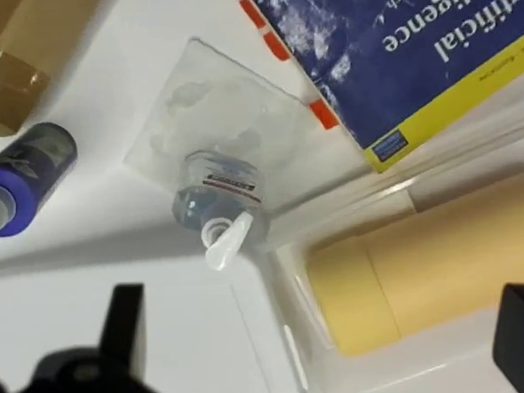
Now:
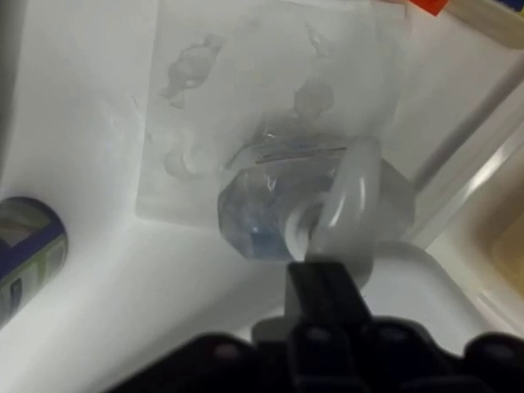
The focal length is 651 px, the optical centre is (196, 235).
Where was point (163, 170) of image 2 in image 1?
[148, 145]
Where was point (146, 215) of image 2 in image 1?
[128, 166]
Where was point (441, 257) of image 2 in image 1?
[282, 255]
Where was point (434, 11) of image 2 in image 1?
[327, 127]
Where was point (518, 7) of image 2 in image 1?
[363, 147]
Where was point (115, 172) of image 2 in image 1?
[120, 134]
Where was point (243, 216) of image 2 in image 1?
[187, 203]
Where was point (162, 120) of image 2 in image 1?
[159, 116]
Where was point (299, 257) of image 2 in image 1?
[200, 243]
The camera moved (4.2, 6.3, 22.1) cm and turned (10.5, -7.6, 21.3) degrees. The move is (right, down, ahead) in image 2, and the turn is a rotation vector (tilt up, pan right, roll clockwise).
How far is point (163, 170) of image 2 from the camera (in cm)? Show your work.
Match in image 1: (148, 145)
Lens distortion: small
Corrected for the turn = (148, 145) rotated by (-10.5, 7.6, -21.3) degrees = (226, 270)
Shift in y = 270 - 170 = 100 px
Pixels from centre = 270 - 235 = 35 px
Depth = (focal length * move down - pixels from centre * move ahead) / shift = (651 * 6.3 - 35 * 22.1) / 100 = (4101.3 - 773.5) / 100 = 3327.8 / 100 = 33.3 cm
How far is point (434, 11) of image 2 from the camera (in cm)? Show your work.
Match in image 1: (327, 127)
Lens distortion: small
Corrected for the turn = (327, 127) rotated by (-10.5, 7.6, -21.3) degrees = (387, 187)
Shift in y = 187 - 11 = 176 px
Pixels from centre = 187 - 235 = -48 px
Depth = (focal length * move down - pixels from centre * move ahead) / shift = (651 * 6.3 - (-48) * 22.1) / 176 = (4101.3 - (-1060.8)) / 176 = 5162.1 / 176 = 29.3 cm
